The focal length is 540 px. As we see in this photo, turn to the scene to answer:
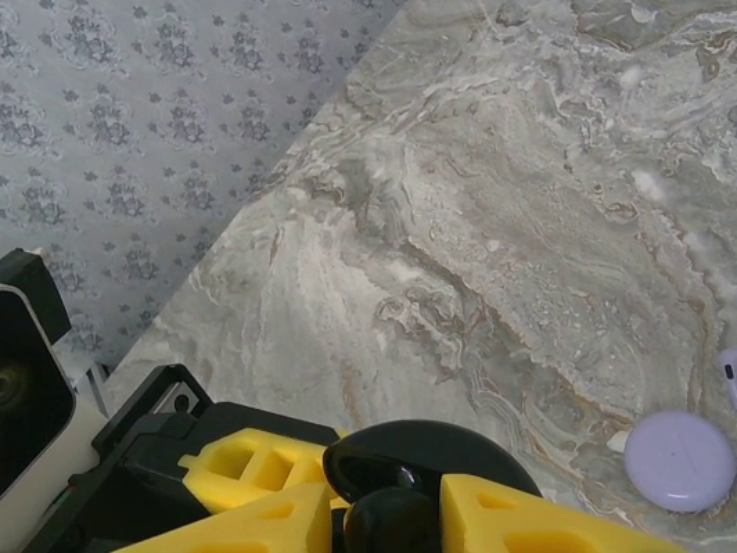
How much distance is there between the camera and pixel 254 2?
65.4 centimetres

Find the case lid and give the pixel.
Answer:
(453,451)

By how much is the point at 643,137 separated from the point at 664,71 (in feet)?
0.21

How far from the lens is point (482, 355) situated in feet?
1.23

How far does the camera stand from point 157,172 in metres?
0.66

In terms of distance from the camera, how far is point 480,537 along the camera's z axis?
6.8 cm

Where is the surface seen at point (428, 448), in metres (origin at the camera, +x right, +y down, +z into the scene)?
(0.012, 0.034, 0.106)

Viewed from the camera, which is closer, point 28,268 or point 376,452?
point 376,452

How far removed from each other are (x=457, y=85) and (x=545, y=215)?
0.21m

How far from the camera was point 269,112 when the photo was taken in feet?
2.34

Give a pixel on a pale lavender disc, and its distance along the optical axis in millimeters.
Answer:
(679,460), 256 millimeters

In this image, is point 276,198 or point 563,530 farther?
point 276,198

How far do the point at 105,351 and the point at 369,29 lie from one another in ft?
1.81

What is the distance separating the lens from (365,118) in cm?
61.9

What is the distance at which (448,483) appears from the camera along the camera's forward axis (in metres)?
0.09

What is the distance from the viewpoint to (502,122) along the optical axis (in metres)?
0.48

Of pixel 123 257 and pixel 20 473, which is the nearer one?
pixel 20 473

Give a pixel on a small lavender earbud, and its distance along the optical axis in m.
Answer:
(734,374), 0.268 m

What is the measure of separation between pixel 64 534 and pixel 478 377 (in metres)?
0.28

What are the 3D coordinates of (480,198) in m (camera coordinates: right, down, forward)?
(0.093, -0.064, 0.452)
